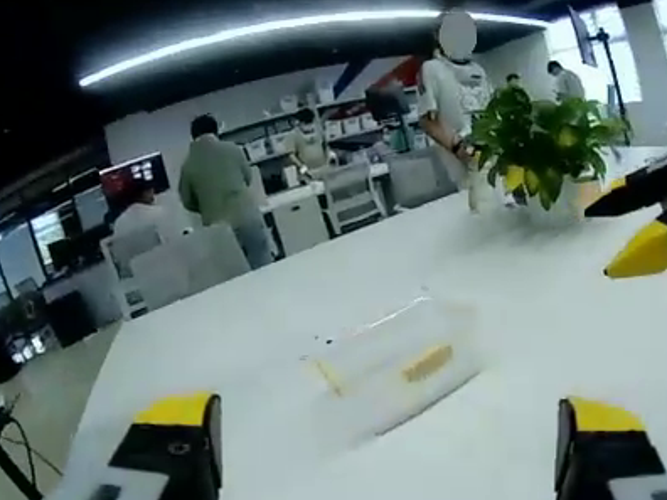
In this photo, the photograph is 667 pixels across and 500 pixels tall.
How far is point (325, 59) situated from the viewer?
18.051ft

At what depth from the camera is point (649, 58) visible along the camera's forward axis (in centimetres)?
295.1

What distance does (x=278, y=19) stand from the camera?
3.375 meters

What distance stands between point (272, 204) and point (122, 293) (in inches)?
59.98

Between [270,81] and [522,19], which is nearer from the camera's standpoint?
[522,19]

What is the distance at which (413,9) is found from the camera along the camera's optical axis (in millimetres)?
3655

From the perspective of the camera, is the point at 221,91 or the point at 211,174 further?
the point at 221,91

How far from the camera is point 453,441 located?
293 millimetres

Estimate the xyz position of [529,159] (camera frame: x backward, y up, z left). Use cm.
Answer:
(-62.3, 18.5, -39.3)

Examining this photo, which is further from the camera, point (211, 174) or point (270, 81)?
point (270, 81)

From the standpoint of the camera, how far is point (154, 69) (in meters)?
4.093

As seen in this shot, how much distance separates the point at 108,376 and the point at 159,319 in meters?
0.306

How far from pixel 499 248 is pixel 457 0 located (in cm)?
434.2

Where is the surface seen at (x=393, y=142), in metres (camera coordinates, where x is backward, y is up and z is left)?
(-4.363, 1.380, -0.743)

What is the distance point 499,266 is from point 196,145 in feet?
7.493

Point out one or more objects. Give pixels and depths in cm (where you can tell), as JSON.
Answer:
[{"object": "potted green plant", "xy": [539, 143], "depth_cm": 60.2}, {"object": "white table", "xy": [531, 490], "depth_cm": 20.5}, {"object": "clear plastic food container", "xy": [389, 364]}]

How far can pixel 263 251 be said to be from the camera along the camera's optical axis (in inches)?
104.89

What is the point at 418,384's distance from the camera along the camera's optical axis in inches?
13.39
